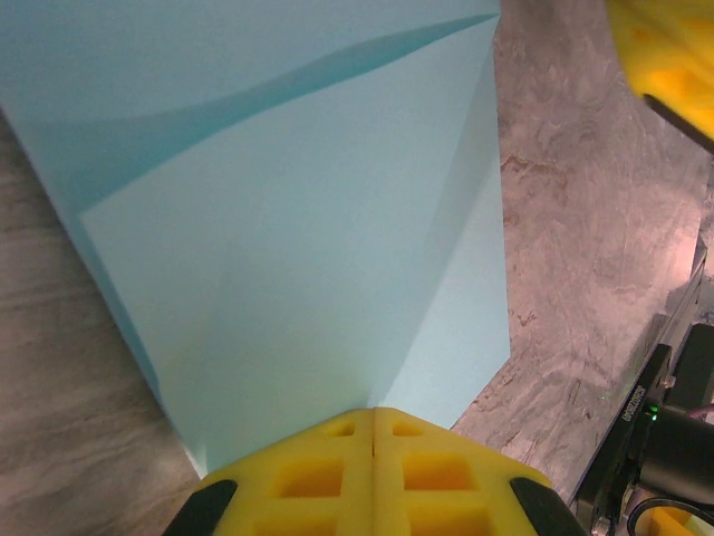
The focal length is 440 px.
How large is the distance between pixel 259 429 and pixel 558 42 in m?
0.13

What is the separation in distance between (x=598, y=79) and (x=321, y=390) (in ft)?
0.50

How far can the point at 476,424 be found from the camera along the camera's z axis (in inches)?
5.45

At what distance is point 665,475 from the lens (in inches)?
11.66

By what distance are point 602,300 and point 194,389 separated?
215 millimetres

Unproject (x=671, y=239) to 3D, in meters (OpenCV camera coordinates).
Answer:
(0.235, -0.022, 0.330)

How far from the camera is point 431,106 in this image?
0.298 ft

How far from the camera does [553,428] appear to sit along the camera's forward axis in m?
0.20

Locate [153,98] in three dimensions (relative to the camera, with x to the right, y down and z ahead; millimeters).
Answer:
(-25, -20, 52)

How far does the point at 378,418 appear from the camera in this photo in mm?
83

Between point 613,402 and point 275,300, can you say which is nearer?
point 275,300

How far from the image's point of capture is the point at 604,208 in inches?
7.59

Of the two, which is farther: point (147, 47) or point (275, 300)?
point (275, 300)

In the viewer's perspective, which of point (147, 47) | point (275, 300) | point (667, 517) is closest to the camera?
point (147, 47)

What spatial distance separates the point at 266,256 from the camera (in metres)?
0.07

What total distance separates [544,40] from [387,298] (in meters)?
0.09

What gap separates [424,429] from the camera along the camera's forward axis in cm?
7.9

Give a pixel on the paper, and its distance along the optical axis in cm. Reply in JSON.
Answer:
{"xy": [291, 223], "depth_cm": 7.1}
